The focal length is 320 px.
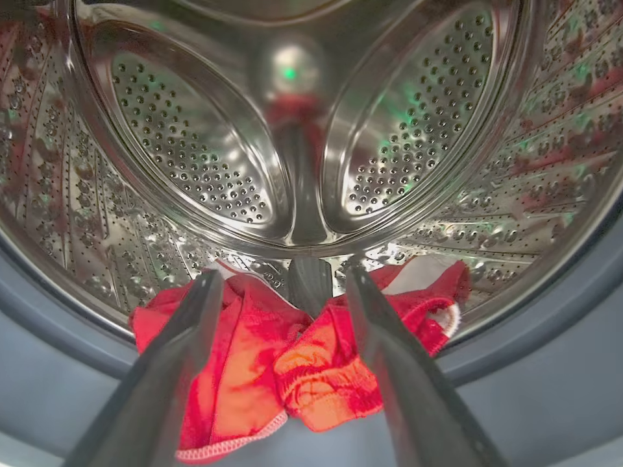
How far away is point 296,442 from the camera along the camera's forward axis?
6.57 inches

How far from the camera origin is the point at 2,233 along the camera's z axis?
0.171m

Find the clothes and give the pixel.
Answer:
(270,363)

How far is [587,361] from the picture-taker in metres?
0.116

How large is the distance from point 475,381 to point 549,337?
0.041 meters

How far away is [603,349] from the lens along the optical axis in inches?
4.44

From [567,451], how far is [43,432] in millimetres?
231

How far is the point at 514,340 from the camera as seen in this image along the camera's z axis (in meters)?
0.144

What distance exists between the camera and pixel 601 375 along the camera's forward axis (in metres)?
0.112

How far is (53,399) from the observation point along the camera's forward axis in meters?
0.146

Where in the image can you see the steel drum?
(192,161)

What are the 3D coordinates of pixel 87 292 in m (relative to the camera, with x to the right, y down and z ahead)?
(-0.156, 0.042, 0.204)

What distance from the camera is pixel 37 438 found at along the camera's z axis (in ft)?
0.438

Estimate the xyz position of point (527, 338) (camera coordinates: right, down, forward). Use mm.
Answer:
(93, 45, 139)

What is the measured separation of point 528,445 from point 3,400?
23.6cm
